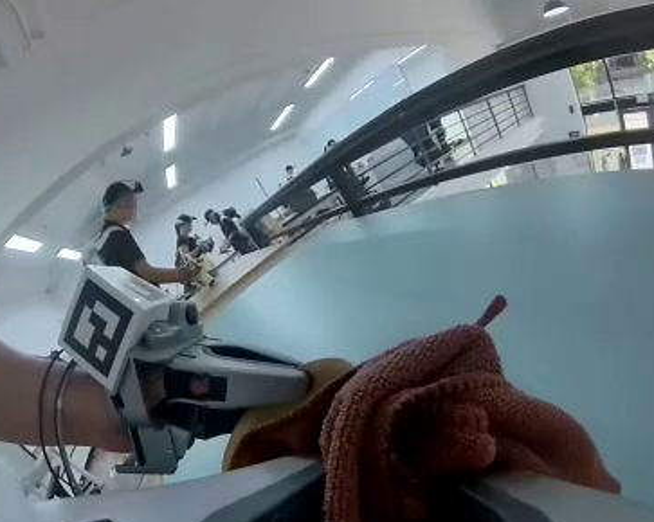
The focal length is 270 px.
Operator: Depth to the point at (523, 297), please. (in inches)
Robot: 9.0 in
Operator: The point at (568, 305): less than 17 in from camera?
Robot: Yes
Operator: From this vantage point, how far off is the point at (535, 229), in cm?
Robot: 31.7 cm
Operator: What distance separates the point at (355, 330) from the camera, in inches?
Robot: 14.5 in
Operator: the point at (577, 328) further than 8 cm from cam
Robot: Yes
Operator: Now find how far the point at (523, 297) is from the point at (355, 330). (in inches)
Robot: 8.7 in
